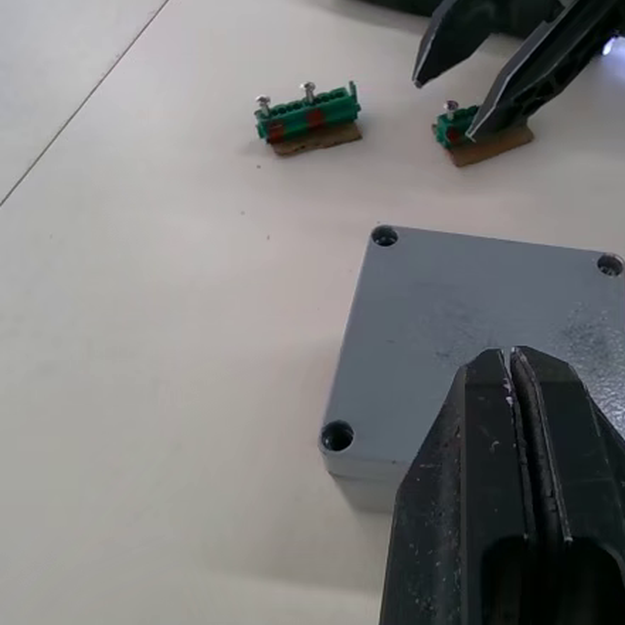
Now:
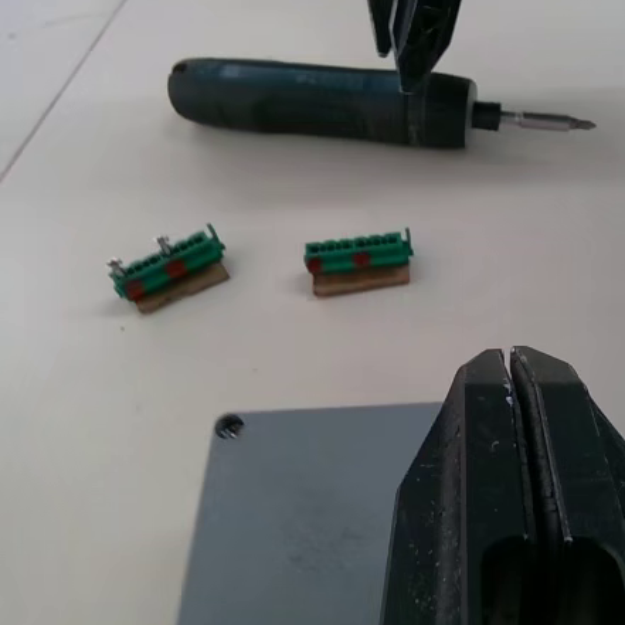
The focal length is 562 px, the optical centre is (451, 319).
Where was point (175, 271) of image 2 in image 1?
[314, 120]
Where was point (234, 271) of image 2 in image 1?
[366, 133]
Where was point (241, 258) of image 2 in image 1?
[373, 123]
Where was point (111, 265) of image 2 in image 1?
[259, 102]
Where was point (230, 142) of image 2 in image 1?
[370, 16]
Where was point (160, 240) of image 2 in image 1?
[307, 86]
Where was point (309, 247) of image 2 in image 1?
[440, 118]
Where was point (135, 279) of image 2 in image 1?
[277, 121]
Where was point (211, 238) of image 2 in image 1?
[351, 96]
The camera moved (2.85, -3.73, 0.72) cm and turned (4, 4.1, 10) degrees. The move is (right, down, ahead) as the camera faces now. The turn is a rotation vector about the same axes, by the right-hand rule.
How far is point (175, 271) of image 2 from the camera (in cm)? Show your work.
In image 1: (314, 120)
Lens distortion: small
Corrected for the turn = (314, 120) rotated by (-4, -4.1, -10) degrees = (245, 189)
Disparity in y = 189 − 271 = -82 px
Pixels from centre = 189 − 319 = -130 px
Depth = (focal length × move down − pixels from centre × move ahead) / disparity = (562 × (-3.73) − (-130) × 0.72) / (-82) = (-2096.26 − (-93.6)) / (-82) = -2002.66 / (-82) = 24.4 cm
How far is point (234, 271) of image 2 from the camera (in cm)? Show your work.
In image 1: (366, 133)
Lens distortion: small
Corrected for the turn = (366, 133) rotated by (-4, -4.1, -10) degrees = (299, 194)
Disparity in y = 194 − 271 = -77 px
Pixels from centre = 194 − 319 = -125 px
Depth = (focal length × move down − pixels from centre × move ahead) / disparity = (562 × (-3.73) − (-125) × 0.72) / (-77) = (-2096.26 − (-90)) / (-77) = -2006.26 / (-77) = 26.1 cm
